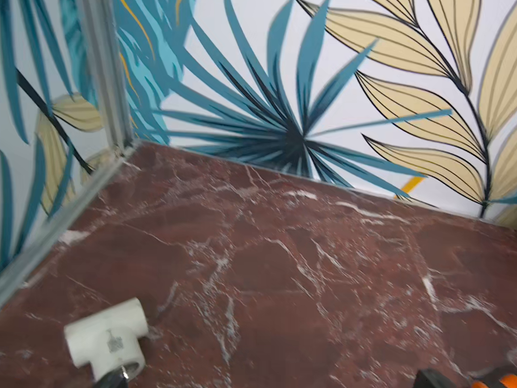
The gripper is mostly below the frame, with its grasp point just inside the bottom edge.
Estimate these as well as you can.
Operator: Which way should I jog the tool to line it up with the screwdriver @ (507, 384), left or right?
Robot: I'm going with right.
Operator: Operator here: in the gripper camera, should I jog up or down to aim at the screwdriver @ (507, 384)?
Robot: Nudge it down.
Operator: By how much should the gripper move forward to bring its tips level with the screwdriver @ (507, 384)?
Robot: 14.7 cm.
